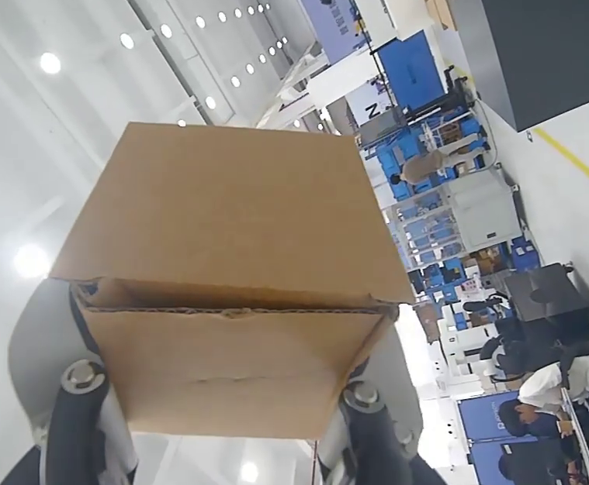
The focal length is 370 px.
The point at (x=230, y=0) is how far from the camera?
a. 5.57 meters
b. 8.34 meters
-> b
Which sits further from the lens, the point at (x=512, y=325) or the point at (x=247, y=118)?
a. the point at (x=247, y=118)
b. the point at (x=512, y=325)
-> a
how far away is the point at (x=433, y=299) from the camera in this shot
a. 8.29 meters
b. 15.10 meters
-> a
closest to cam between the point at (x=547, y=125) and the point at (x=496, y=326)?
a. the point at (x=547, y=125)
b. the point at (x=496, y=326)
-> a
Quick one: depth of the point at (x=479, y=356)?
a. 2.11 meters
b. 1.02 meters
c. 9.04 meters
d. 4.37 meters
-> d
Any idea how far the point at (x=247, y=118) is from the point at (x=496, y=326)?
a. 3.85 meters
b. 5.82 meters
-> b
